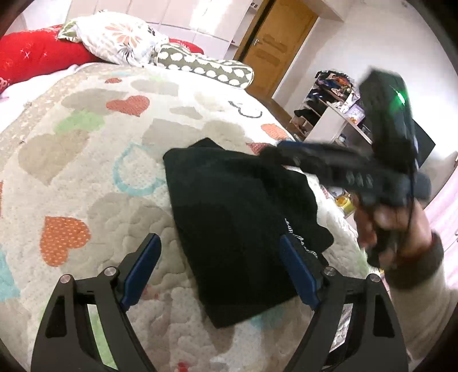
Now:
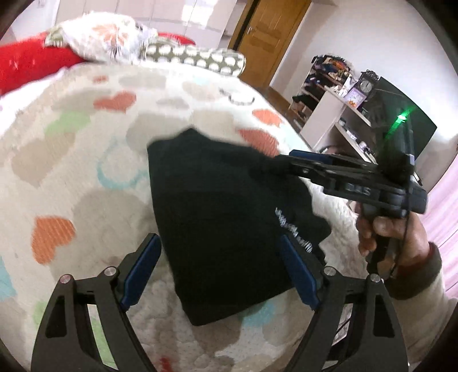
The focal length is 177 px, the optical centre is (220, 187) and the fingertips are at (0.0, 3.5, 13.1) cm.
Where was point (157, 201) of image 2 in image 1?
[176, 208]
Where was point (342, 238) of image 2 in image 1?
[342, 251]
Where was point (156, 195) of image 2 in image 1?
[175, 202]
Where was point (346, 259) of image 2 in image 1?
[346, 269]
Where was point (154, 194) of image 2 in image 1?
[173, 202]
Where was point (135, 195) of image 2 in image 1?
[153, 201]
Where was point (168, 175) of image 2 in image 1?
[185, 184]
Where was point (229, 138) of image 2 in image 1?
[241, 151]
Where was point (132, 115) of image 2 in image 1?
[146, 121]
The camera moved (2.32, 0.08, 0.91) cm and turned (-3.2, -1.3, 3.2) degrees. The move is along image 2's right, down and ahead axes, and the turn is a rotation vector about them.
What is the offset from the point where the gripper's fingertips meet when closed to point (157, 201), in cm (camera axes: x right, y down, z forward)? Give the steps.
Same point in image 1: (176, 208)
Lens distortion: too large to triangulate
Depth ≈ 15.7 cm
Right of the camera ≈ -5.8 cm
Down from the camera ≈ 1.3 cm
From the fingertips = (right, down, depth) - fingertips = (-5.8, 1.3, 15.7) - (0.0, 3.5, 13.1) = (-5.8, -2.2, 2.6) cm
Between the fingers? no
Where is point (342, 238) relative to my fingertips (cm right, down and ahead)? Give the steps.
Same point in image 1: (342, 251)
Lens distortion: too large to triangulate
Depth ≈ 23.2 cm
Right of the camera ≈ 20.1 cm
Down from the camera ≈ 8.4 cm
From the fingertips = (right, down, depth) - fingertips = (20.1, 8.4, 23.2) - (0.0, 3.5, 13.1) = (20.1, 4.9, 10.1) cm
Between the fingers? no
